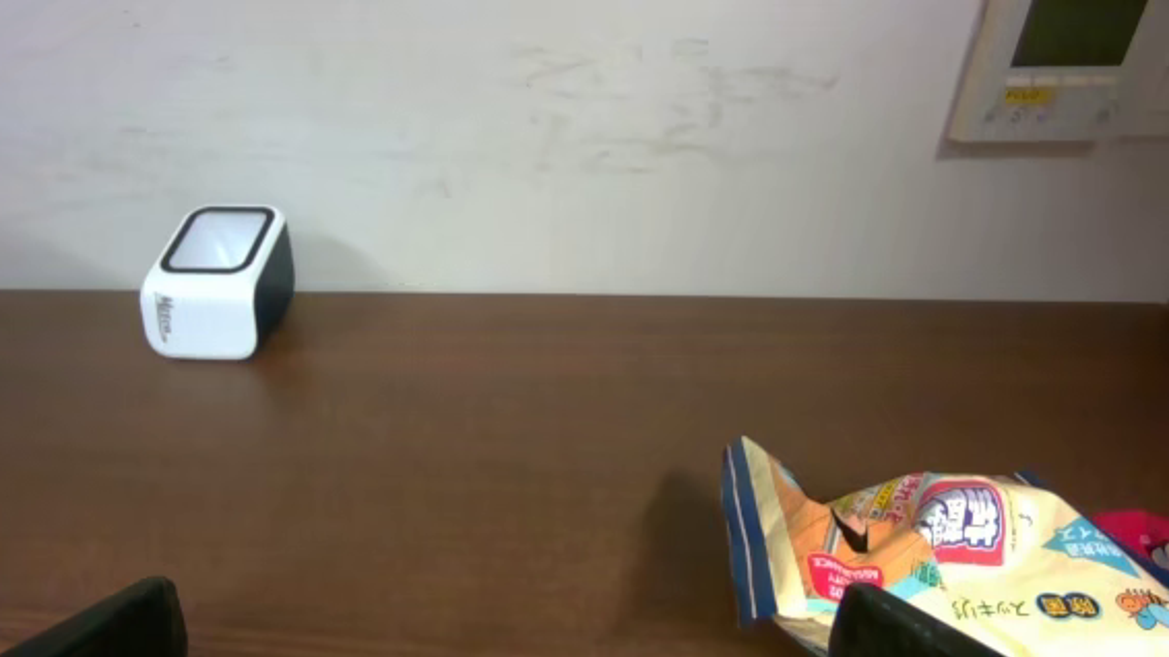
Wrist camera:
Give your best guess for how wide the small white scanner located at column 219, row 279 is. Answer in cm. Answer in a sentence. The small white scanner located at column 219, row 279 is approximately 12.3 centimeters in width.
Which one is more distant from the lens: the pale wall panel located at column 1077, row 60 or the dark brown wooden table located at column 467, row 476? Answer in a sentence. Given the pale wall panel located at column 1077, row 60 and the dark brown wooden table located at column 467, row 476, the farther one from the lens is the pale wall panel.
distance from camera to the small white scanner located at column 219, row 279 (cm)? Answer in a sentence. In this image, the depth of the small white scanner located at column 219, row 279 is roughly 50.3 centimeters.
